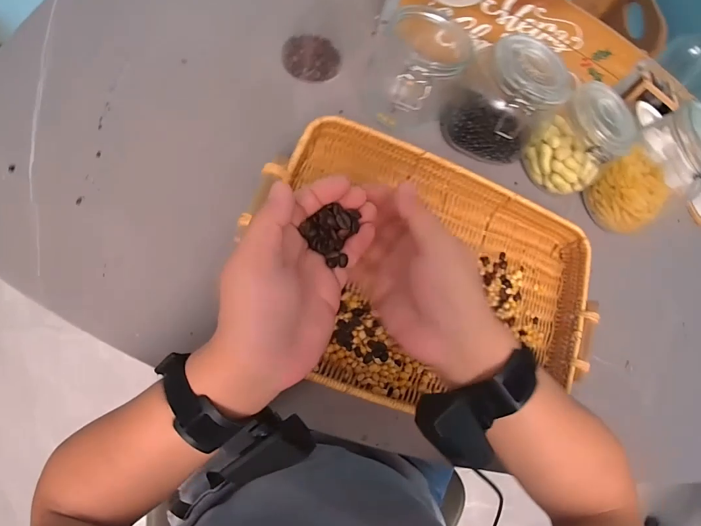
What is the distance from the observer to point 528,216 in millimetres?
425

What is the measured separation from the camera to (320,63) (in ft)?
1.48

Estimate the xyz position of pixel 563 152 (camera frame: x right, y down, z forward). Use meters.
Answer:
(0.262, -0.130, 0.432)

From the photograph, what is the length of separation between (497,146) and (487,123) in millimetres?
30

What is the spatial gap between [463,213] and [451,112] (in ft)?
0.41

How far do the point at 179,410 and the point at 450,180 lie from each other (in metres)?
0.35

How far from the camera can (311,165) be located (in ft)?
1.38

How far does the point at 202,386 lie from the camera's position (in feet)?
0.73

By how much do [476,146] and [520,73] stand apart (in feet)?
0.36

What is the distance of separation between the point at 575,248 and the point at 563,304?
2.77 inches

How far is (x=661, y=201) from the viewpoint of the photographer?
430 mm

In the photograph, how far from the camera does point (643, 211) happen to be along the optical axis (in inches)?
16.11

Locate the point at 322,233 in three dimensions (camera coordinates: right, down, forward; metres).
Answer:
(-0.019, -0.020, 0.271)

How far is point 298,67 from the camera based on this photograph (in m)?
0.45

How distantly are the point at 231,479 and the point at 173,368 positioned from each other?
0.10m

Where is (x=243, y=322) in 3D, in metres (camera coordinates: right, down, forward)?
(-0.059, 0.033, 0.217)

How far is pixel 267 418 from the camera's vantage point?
244 mm

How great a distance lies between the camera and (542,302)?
43.2 centimetres
